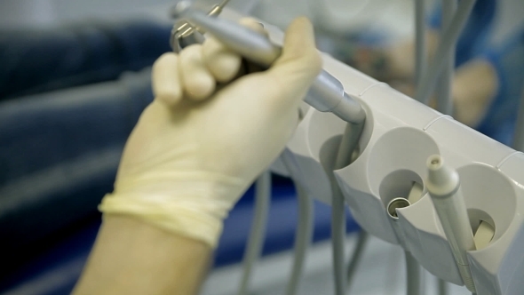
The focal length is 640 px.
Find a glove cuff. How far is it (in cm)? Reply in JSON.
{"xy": [168, 216], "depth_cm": 41.3}
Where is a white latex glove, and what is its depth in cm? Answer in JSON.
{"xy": [210, 133], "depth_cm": 42.4}
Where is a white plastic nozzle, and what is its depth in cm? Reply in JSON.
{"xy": [440, 178], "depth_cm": 36.9}
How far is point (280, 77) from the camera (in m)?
0.418
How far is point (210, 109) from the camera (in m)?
0.425
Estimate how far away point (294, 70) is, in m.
0.415
